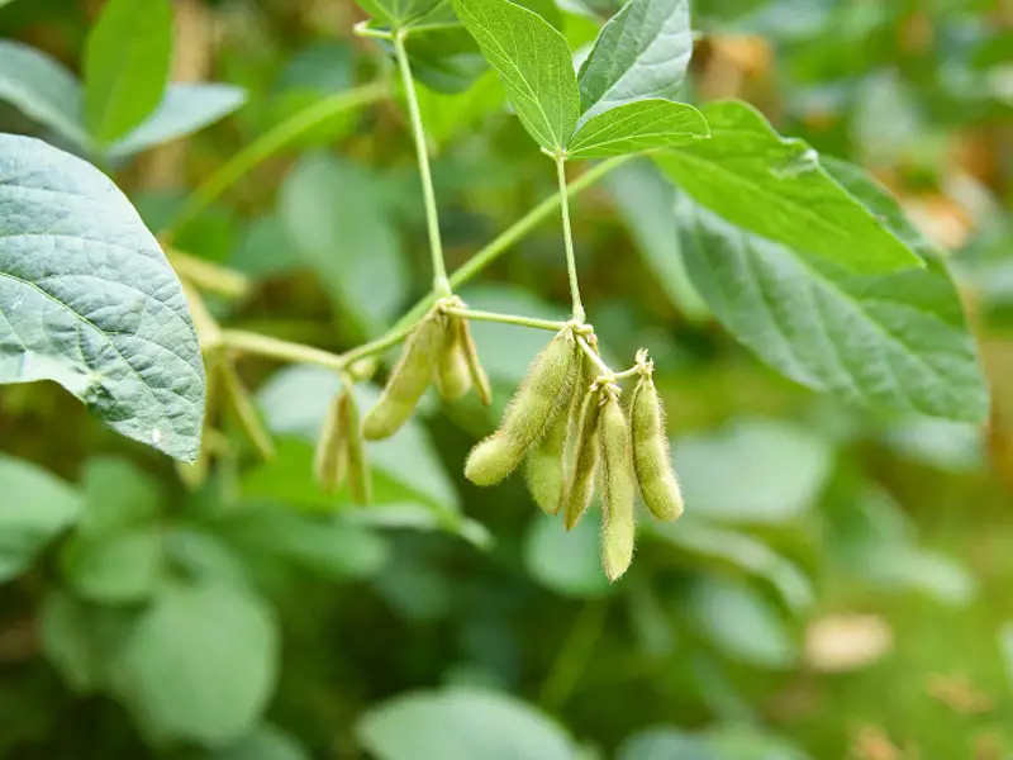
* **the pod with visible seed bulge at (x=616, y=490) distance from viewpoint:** 35 cm
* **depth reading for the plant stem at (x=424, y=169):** 38 cm
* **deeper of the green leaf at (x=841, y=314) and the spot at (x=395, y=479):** The spot at (x=395, y=479)
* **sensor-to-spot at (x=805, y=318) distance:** 45 cm
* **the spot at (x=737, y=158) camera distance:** 41 cm
